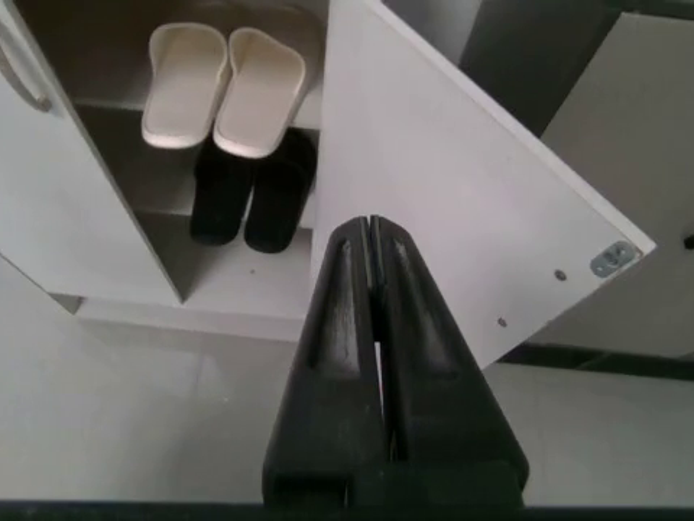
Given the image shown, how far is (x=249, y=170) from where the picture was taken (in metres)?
0.759

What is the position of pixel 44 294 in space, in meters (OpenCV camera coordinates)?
(-0.652, 0.073, 0.994)

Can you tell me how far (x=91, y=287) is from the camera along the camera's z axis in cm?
89.6

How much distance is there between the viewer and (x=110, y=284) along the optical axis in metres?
0.879

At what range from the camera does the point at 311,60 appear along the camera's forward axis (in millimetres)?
559

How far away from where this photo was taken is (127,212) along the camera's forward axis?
25.57 inches

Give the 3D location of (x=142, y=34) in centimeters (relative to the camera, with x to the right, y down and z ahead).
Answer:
(-26.3, -29.1, 59.6)

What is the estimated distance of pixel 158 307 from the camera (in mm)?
998

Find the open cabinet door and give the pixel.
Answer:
(469, 159)

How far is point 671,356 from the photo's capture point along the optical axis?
37.68 inches

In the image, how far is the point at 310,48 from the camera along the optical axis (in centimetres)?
56.5
